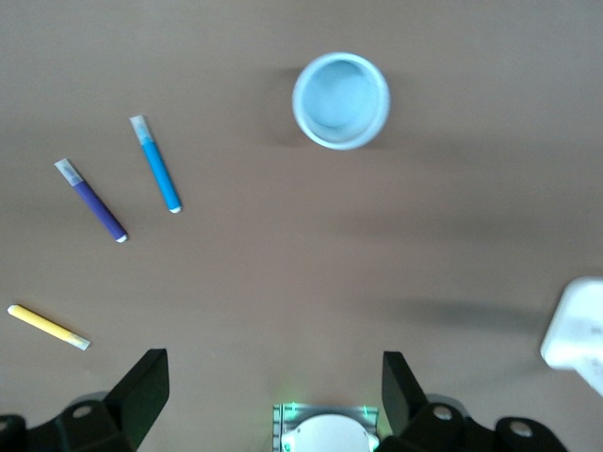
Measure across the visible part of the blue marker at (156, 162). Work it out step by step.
Physical size ≈ 13.3 cm
Edges: (136, 116), (177, 212)
Size in pixels = √((177 - 136)² + (212 - 116)²) = 104 px
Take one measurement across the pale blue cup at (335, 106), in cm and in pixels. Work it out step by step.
Physical size ≈ 9.1 cm
Edges: (307, 135), (375, 67)
Size in pixels = √((375 - 307)² + (135 - 67)²) = 96 px
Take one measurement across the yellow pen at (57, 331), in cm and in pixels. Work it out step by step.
Physical size ≈ 13.4 cm
Edges: (10, 307), (87, 347)
Size in pixels = √((87 - 10)² + (347 - 307)²) = 87 px
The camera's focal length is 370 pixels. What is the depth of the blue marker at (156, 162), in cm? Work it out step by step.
Distance = focal length · physical size / size in pixels = 370 · 13.3 / 104 = 47.3 cm
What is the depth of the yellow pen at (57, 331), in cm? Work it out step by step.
Distance = focal length · physical size / size in pixels = 370 · 13.4 / 87 = 57.0 cm
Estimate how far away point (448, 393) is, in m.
0.652
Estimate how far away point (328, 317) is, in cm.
58.5
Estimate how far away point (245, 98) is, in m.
0.447
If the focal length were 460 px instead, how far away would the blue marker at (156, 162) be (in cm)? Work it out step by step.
Distance = focal length · physical size / size in pixels = 460 · 13.3 / 104 = 58.8 cm
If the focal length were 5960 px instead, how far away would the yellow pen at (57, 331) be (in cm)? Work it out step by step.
Distance = focal length · physical size / size in pixels = 5960 · 13.4 / 87 = 918.0 cm
